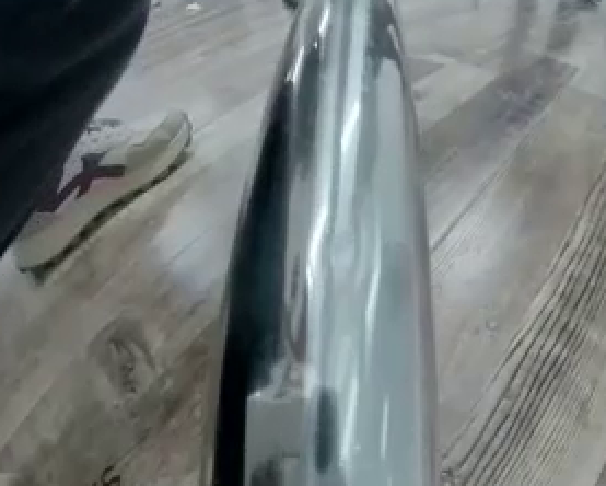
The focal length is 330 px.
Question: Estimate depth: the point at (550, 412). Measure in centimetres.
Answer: 16.6 cm

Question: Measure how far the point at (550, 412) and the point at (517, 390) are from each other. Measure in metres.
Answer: 0.028 m

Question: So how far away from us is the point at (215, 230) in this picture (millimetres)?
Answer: 341 mm

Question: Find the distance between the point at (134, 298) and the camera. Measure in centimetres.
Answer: 30.2 cm

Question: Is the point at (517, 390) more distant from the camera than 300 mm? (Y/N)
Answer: N

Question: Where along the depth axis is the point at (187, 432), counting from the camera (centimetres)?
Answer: 20.7 cm

